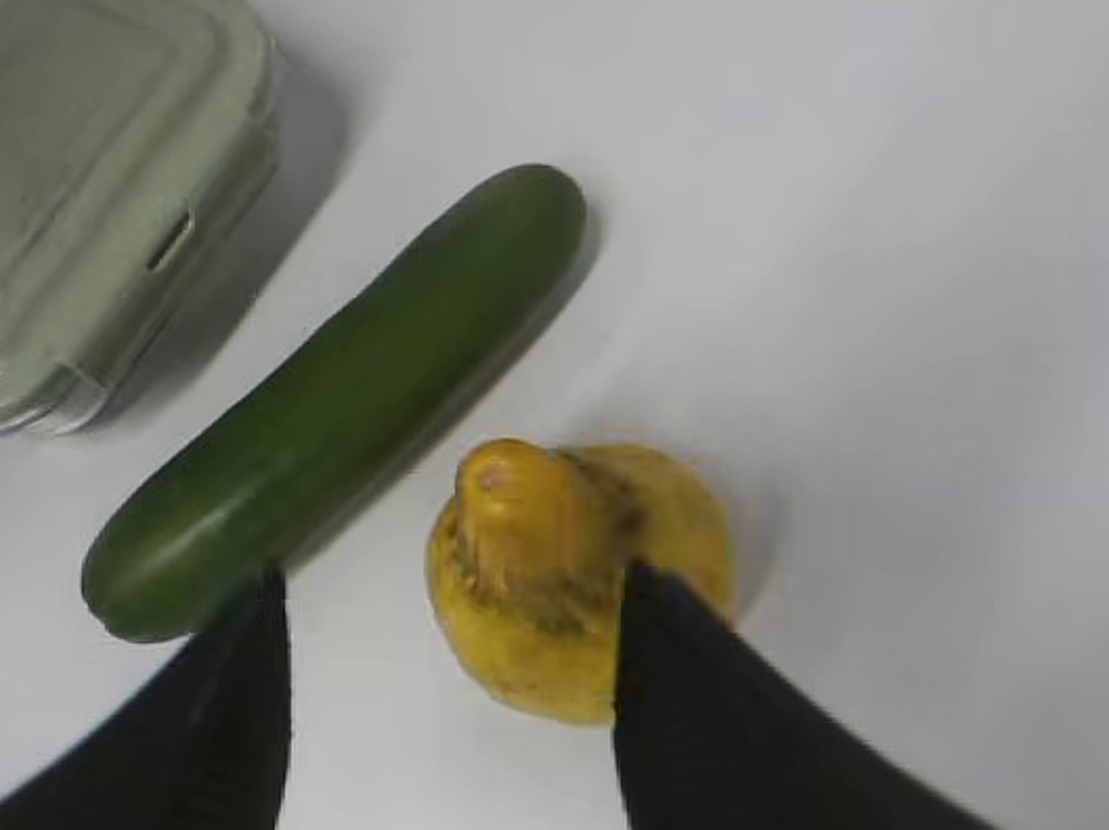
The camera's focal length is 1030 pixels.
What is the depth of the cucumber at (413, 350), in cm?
27.8
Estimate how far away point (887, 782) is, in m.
0.077
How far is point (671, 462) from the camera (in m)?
0.249
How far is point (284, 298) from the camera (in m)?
0.319
